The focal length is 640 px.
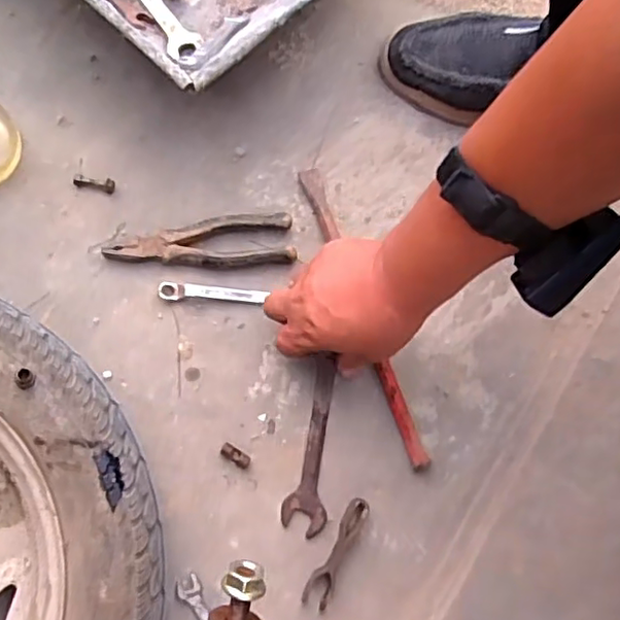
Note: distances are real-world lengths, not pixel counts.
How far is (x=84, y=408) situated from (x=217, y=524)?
152 mm

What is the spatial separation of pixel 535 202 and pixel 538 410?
0.27 m

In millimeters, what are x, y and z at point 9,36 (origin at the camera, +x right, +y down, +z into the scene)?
(-294, -267, 614)

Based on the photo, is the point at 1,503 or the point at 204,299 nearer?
the point at 1,503

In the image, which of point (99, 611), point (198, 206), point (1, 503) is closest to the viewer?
point (99, 611)

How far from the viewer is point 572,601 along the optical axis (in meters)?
0.53

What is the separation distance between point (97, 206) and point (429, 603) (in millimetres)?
444

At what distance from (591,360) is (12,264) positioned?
519 mm

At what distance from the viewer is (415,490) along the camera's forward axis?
1.765 feet

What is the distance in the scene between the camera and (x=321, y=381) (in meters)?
0.55

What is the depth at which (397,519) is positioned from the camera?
0.53 meters

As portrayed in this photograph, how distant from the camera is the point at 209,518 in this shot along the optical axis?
51.3 cm

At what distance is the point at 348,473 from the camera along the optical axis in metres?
0.54

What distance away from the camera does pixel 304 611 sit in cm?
50.0

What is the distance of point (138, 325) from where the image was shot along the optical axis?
0.55 m

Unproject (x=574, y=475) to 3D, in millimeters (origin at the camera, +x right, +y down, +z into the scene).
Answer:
(220, 139, 554)

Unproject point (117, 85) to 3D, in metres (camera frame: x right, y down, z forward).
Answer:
(-0.186, -0.216, 0.613)

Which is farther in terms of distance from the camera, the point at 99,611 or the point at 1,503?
the point at 1,503

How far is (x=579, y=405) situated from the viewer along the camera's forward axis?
57.4 cm

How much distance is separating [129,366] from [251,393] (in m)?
0.11

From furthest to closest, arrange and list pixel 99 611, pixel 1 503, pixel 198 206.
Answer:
pixel 198 206 → pixel 1 503 → pixel 99 611

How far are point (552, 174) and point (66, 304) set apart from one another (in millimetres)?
397

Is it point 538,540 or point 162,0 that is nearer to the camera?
point 538,540
